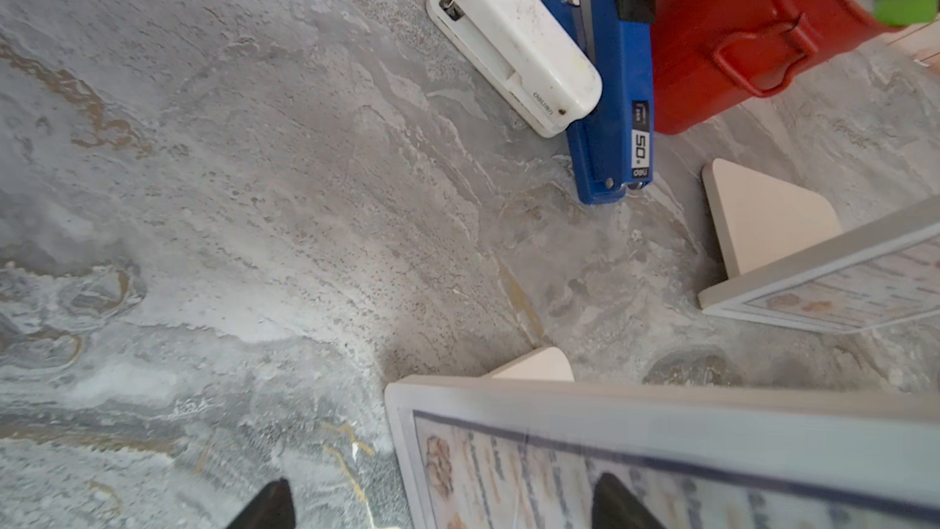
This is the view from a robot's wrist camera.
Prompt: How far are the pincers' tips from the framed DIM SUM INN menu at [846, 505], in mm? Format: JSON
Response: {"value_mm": 74}

